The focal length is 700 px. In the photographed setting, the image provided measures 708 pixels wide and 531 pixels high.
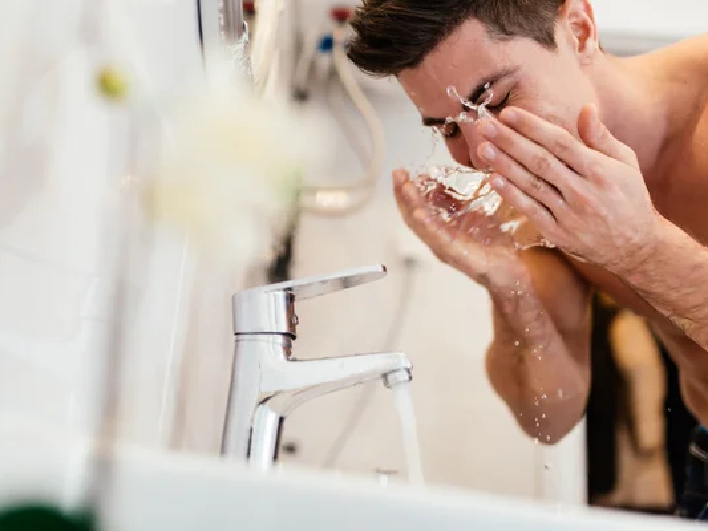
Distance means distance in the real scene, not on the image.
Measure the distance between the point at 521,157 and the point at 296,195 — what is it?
1.04 ft

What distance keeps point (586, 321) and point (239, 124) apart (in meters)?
0.68

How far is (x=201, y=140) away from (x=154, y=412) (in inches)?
7.8

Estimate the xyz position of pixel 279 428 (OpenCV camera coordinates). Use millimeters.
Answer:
(-51, 111, 476)

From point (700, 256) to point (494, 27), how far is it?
0.99ft

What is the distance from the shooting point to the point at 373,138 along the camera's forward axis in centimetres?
111

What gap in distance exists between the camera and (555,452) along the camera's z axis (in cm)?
110

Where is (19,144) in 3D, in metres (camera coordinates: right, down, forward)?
(-0.15, -0.06, 0.32)

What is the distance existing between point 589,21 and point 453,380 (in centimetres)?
58

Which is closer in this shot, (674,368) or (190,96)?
(190,96)

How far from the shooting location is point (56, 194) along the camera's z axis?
0.36m

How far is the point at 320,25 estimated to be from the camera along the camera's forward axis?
1.19 m

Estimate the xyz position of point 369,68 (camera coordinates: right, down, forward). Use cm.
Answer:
(2, -22, 78)

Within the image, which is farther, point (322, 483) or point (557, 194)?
point (557, 194)

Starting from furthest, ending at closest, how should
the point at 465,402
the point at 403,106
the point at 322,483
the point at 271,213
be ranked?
the point at 465,402 → the point at 403,106 → the point at 271,213 → the point at 322,483

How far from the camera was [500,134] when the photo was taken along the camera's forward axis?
605mm

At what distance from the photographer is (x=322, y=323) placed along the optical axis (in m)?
0.71

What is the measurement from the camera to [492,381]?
1.02 meters

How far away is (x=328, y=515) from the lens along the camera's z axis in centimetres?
26

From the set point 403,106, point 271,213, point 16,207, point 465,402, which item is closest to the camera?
point 16,207

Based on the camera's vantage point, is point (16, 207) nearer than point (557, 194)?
Yes

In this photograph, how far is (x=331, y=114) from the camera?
1191mm

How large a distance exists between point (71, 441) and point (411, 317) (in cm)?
89
